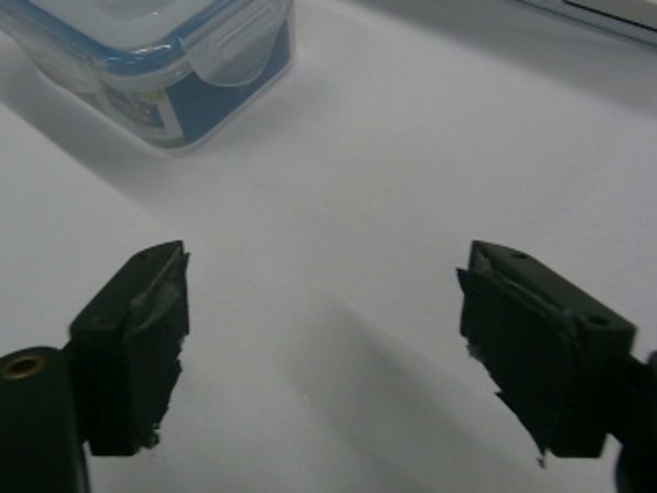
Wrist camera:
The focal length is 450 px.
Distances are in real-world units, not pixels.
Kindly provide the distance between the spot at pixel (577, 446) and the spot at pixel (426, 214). 0.102 metres
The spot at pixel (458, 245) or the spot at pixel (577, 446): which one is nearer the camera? the spot at pixel (577, 446)
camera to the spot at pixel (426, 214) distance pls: 0.166 metres
